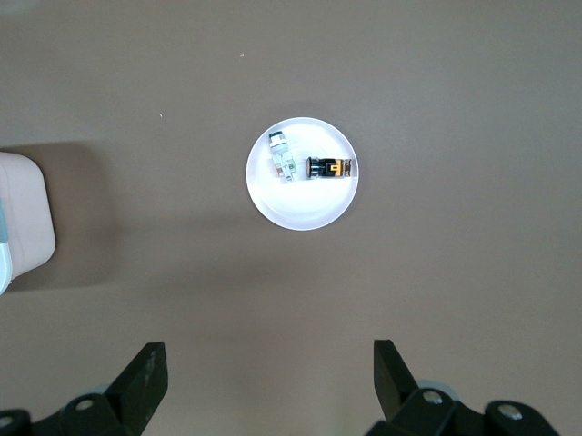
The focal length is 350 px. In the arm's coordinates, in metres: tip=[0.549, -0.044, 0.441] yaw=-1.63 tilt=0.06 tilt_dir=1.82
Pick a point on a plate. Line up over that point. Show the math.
Plate: pixel (306, 203)
Going straight down, the gripper lands at: (299, 219)
Offset right in the image ≈ 0.011 m
Offset up in the image ≈ 0.027 m
Image right, in the arm's axes = (cos(yaw), sin(yaw)) = (cos(-1.63), sin(-1.63)) = (-0.059, -0.998)
Image up, in the arm's axes = (-sin(yaw), cos(yaw)) = (0.998, -0.059)
Move = offset right · image right + offset up · image up = 0.011 · (-0.059, -0.998) + 0.027 · (0.998, -0.059) = (0.026, -0.013) m
Target = tip + move = (0.549, -0.044) + (0.026, -0.013) = (0.575, -0.057) m
Distance to move = √(0.026² + (-0.013)²) = 0.029 m
Lined up before the move (within 0.02 m)? 0.029 ≥ 0.02, so no
